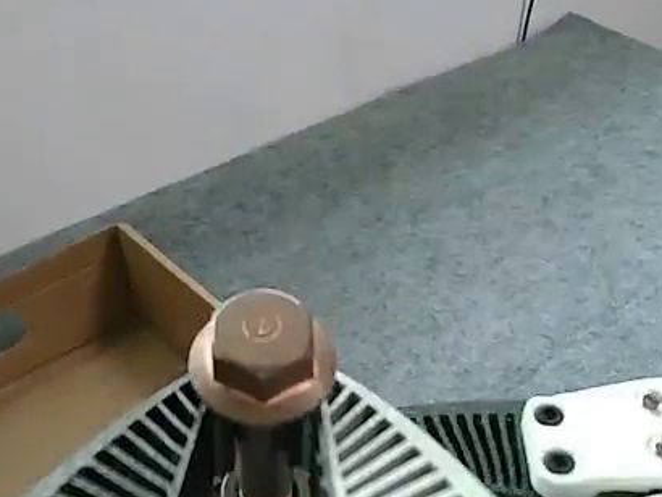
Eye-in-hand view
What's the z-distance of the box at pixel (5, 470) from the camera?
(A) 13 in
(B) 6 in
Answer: (A)
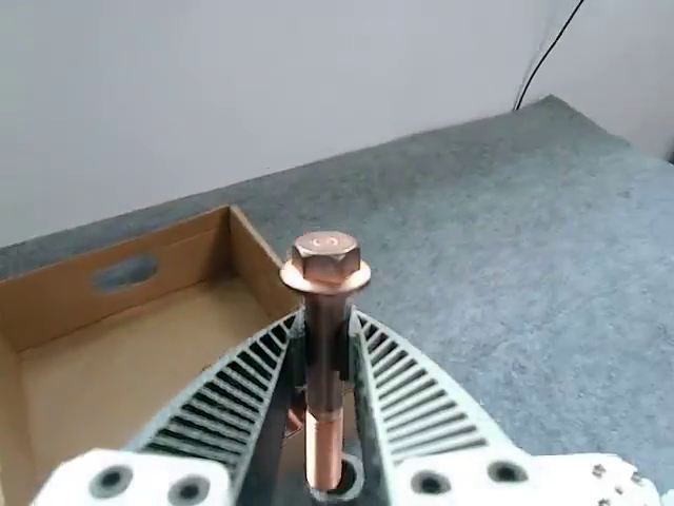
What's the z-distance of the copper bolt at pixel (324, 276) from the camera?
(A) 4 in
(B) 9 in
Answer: (A)
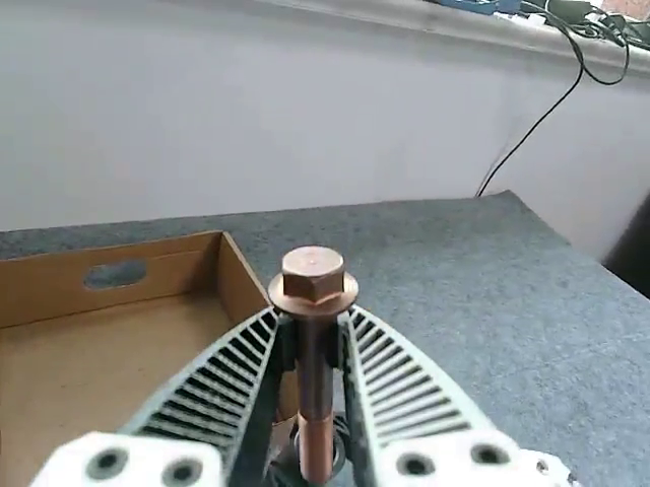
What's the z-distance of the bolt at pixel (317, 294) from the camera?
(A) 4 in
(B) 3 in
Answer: (A)
